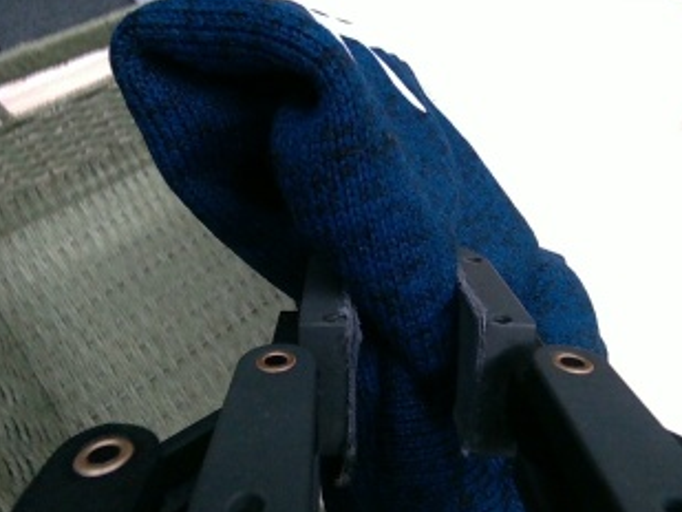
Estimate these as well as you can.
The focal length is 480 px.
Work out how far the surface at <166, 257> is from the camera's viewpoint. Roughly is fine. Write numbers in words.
Thirty-seven centimetres
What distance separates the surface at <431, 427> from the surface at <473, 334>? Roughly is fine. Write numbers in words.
Two centimetres
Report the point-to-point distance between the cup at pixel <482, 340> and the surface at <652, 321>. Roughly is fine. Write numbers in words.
Not in view
